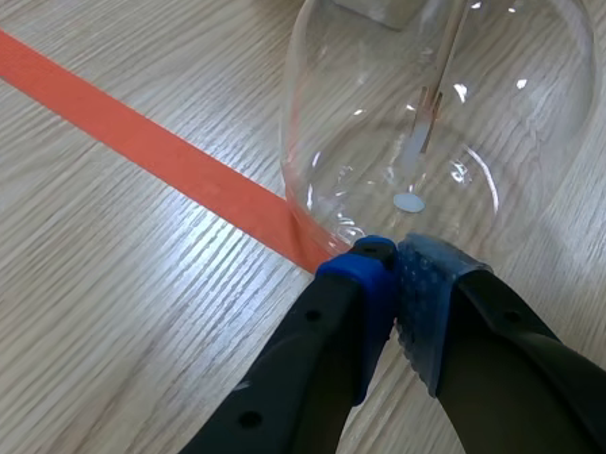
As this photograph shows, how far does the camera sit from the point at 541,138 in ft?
0.730

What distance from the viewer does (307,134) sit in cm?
21.5

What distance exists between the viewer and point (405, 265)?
0.381 feet

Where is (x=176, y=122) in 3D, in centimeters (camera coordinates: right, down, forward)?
(-5.1, -4.3, 22.5)

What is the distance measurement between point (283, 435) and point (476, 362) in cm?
4.2

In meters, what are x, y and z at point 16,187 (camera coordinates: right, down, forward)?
(-0.105, -0.015, 0.207)

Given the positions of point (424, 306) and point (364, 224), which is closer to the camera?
point (424, 306)

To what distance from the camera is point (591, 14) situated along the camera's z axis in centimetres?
27.2

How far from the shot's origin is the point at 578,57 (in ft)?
0.826

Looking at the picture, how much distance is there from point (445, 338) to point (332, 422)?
29mm

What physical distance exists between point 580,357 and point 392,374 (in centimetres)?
9.9

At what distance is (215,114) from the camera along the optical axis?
0.746ft

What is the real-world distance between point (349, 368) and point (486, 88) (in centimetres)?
18.1

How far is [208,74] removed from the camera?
9.44 inches

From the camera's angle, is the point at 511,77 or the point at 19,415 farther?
the point at 511,77

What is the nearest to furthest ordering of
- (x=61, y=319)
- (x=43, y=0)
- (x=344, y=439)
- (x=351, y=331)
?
1. (x=351, y=331)
2. (x=344, y=439)
3. (x=61, y=319)
4. (x=43, y=0)

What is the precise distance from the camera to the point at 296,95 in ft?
0.745

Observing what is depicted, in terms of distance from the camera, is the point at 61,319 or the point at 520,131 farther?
the point at 520,131

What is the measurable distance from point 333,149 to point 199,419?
11.1cm

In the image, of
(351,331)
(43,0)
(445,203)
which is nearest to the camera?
(351,331)

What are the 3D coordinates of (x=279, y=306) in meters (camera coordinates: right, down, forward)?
(-0.008, 0.027, 0.181)

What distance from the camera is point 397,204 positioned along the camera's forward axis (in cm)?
20.2

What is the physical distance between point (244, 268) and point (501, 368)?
119 mm
